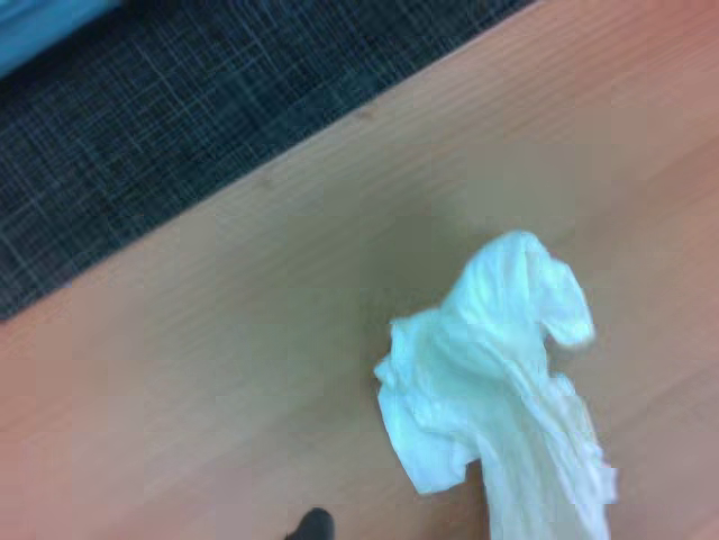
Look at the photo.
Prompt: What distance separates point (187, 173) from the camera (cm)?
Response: 68.9cm

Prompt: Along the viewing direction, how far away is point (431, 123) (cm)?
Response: 23.1cm

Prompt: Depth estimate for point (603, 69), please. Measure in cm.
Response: 23.5cm

